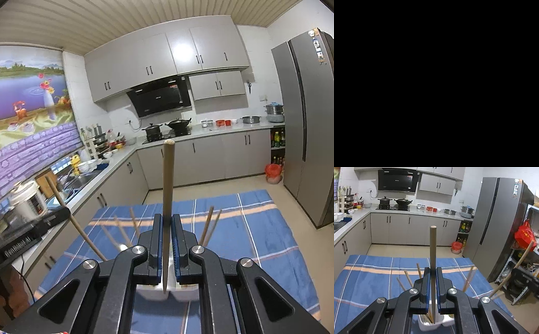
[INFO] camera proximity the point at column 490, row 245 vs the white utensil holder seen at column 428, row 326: the white utensil holder seen at column 428, row 326
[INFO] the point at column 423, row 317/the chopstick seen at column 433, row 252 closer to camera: the chopstick seen at column 433, row 252
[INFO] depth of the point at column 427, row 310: 0.2 ft
